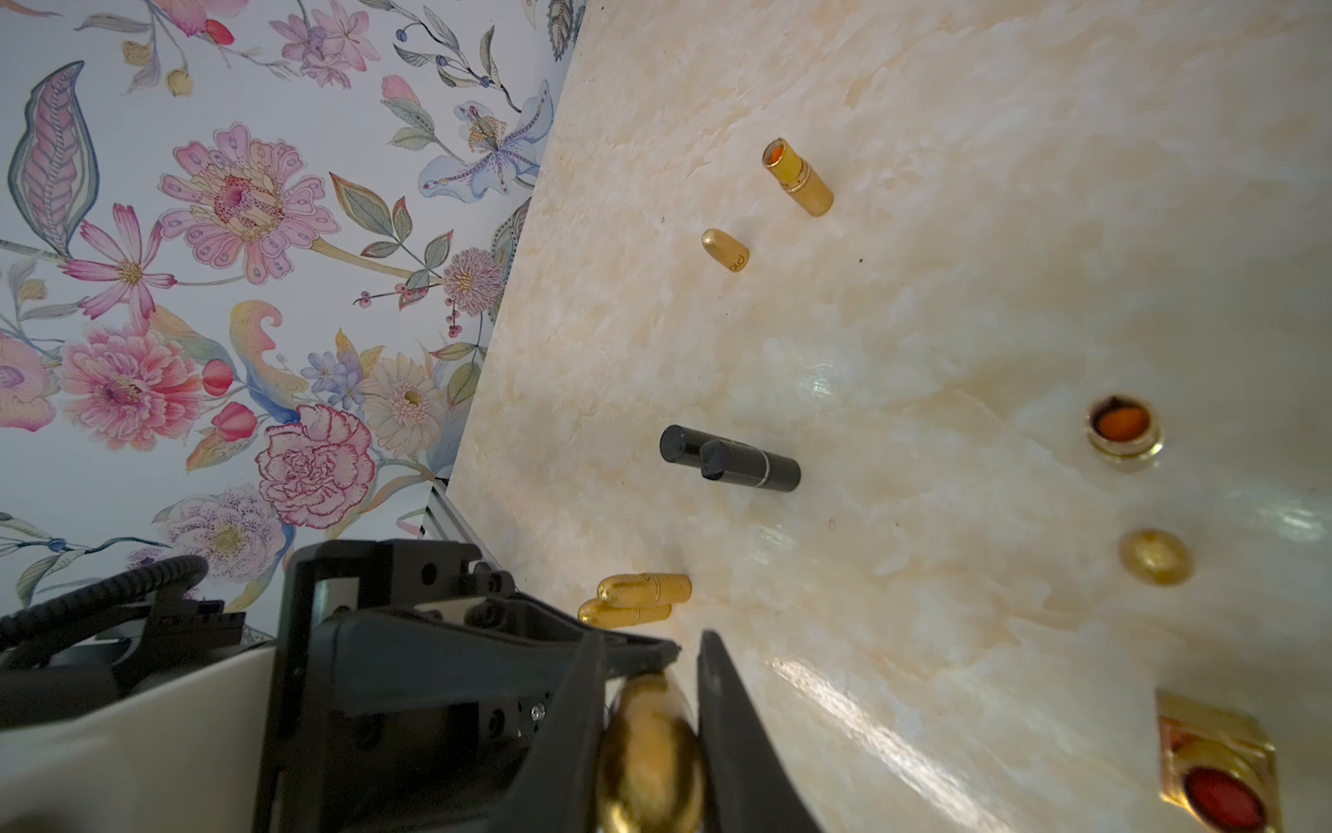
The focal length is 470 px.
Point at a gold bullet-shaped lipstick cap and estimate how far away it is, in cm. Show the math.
Position in the image: (723, 247)
Edges: (703, 233), (746, 264)
Size in pixels = √((746 - 703)² + (264 - 233)²) = 53 px
True size ≈ 4.0 cm
Depth = focal length · true size / size in pixels = 470 · 4.0 / 53 = 35.5 cm
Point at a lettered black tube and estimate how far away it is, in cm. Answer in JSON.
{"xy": [742, 464], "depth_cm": 24.4}
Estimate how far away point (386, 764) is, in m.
0.11
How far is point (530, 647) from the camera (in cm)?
10.7
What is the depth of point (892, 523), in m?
0.24
